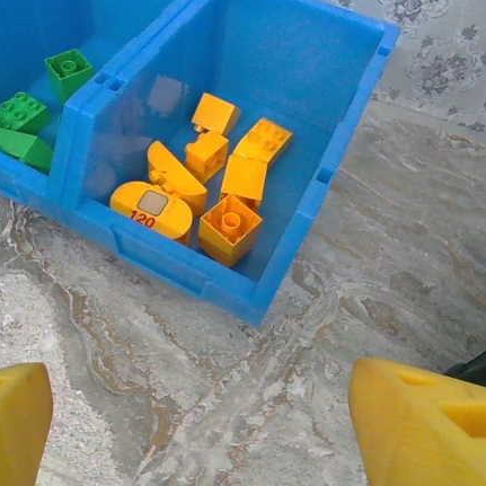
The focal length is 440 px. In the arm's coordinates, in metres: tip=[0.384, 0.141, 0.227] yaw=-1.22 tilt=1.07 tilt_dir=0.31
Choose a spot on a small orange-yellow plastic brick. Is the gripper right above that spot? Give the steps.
Small orange-yellow plastic brick: pixel (215, 114)
Where the gripper would land: (179, 479)
Offset right in the picture ~ 0.030 m
Offset up in the picture ~ 0.278 m
Picture right, in the arm's axes = (cos(yaw), sin(yaw)) = (cos(-1.22), sin(-1.22)) = (0.344, -0.939)
Picture up, in the arm's axes = (-sin(yaw), cos(yaw)) = (0.939, 0.344)
Move = offset right * picture right + offset up * picture up = 0.030 * (0.344, -0.939) + 0.278 * (0.939, 0.344) = (0.271, 0.067) m
New position = tip + move = (0.384, 0.141) + (0.271, 0.067) = (0.655, 0.208) m
Length of the move = sqrt(0.271**2 + 0.067**2) = 0.279 m
Lined up (within 0.02 m)? 0.279 >= 0.02, so no
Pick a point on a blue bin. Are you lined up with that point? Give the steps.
Blue bin: pixel (170, 26)
Where the gripper would land: (179, 479)
Offset right in the picture ~ -0.010 m
Offset up in the picture ~ 0.271 m
Picture right, in the arm's axes = (cos(yaw), sin(yaw)) = (cos(-1.22), sin(-1.22)) = (0.344, -0.939)
Picture up, in the arm's axes = (-sin(yaw), cos(yaw)) = (0.939, 0.344)
Move = offset right * picture right + offset up * picture up = -0.010 * (0.344, -0.939) + 0.271 * (0.939, 0.344) = (0.251, 0.103) m
New position = tip + move = (0.384, 0.141) + (0.251, 0.103) = (0.635, 0.244) m
Length of the move = sqrt(0.251**2 + 0.103**2) = 0.271 m
Lined up (within 0.02 m)? 0.271 >= 0.02, so no
